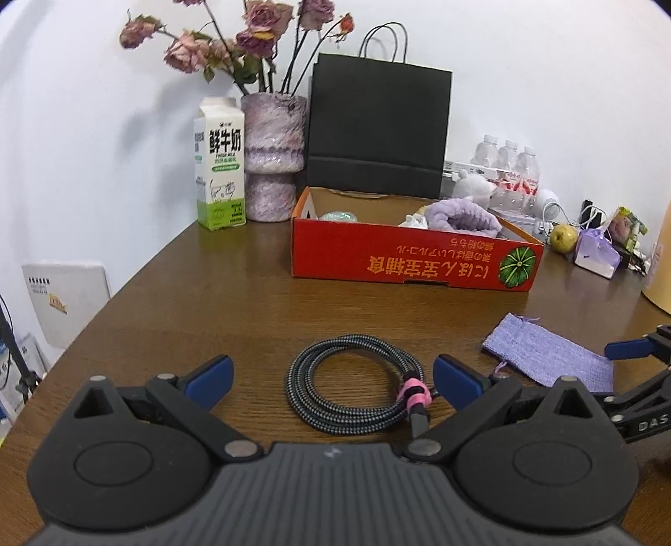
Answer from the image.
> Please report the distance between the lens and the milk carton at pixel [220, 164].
Its depth is about 19.0 inches.
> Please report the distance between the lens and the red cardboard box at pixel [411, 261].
Its depth is about 14.1 inches.
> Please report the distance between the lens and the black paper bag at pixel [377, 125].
Its depth is about 20.3 inches.
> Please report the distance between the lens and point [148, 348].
Its depth is about 9.0 inches.
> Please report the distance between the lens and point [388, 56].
Its depth is about 21.6 inches.
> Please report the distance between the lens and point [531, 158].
Its depth is about 24.6 inches.
